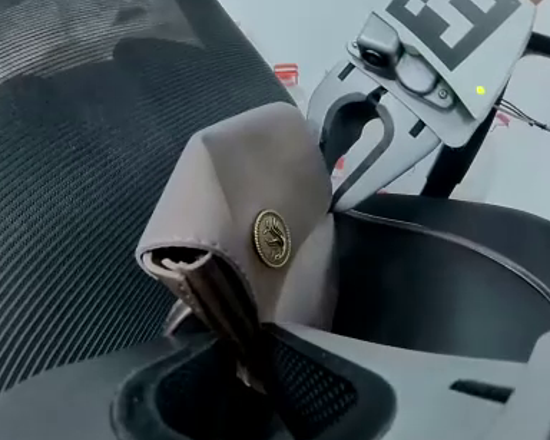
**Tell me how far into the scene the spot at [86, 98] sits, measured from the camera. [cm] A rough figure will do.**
Roughly 10 cm from the viewpoint.

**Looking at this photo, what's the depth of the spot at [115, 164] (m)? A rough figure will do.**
I'd say 0.11 m.

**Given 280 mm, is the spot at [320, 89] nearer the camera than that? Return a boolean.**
True

